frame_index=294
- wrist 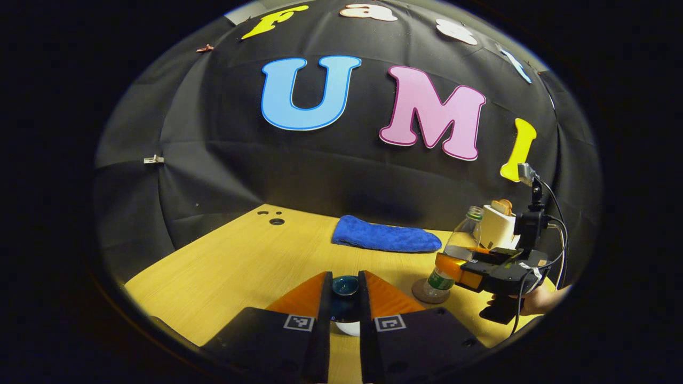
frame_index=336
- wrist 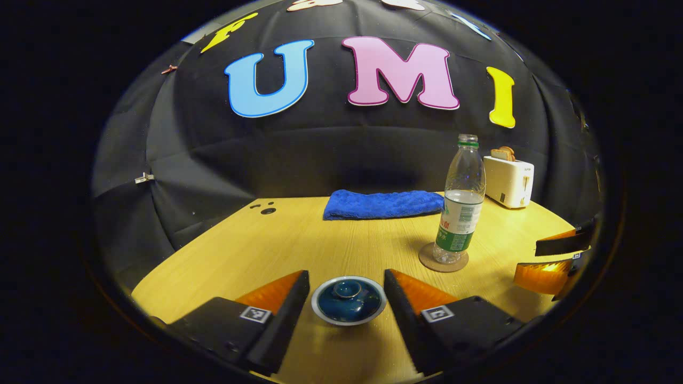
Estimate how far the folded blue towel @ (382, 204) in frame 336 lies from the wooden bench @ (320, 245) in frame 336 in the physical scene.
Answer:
0.250 metres
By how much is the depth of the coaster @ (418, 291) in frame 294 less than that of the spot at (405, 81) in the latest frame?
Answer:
0.086 metres
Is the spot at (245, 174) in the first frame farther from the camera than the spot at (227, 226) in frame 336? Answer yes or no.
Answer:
yes
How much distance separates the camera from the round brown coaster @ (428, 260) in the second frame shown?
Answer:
0.252 metres
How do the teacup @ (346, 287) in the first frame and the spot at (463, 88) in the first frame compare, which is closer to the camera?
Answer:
the teacup @ (346, 287) in the first frame
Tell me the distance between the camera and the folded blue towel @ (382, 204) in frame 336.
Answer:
0.515 metres
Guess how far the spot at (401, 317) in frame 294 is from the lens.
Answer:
0.065 metres
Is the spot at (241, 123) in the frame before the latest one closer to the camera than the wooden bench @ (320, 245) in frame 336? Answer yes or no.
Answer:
no
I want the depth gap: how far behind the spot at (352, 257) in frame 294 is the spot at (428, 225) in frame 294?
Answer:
0.185 metres
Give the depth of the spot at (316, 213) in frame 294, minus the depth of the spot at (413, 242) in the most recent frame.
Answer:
0.372 metres
